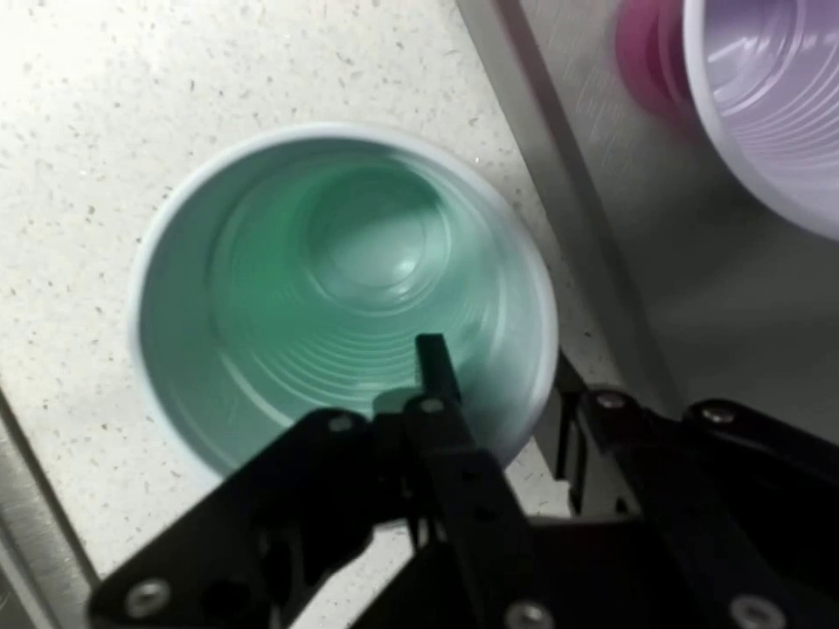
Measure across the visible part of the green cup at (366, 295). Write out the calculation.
Real size ~ 9.2 cm
Endpoints: (131, 306), (550, 287)
Size in the image = sqrt((550 - 131)**2 + (306 - 287)**2) = 419 px
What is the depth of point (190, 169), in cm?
24.3
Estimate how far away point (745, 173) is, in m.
0.12
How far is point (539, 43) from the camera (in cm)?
21.9
